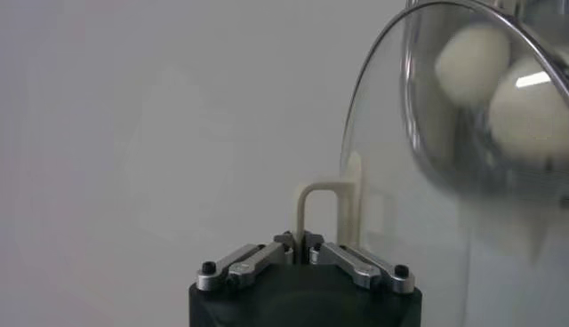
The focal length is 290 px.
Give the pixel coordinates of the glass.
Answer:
(427, 187)

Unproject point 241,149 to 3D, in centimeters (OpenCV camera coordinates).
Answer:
(-8.4, -2.8, 55.6)

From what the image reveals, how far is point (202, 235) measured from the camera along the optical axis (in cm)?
56.1

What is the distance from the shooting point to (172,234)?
1.845ft

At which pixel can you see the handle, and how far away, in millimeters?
(324,209), 554 millimeters

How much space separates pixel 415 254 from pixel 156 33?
2.059ft

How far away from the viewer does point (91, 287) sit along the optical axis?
564mm

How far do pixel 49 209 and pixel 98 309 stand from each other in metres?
0.216

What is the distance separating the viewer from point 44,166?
549 mm

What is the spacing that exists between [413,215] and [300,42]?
382 millimetres

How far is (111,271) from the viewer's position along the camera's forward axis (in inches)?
22.19

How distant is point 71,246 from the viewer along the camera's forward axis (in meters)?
0.555

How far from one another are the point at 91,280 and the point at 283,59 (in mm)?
561

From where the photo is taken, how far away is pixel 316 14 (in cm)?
51.6

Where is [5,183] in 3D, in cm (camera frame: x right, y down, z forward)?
(-53.6, 3.6, 55.4)

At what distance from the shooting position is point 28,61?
54.2 centimetres
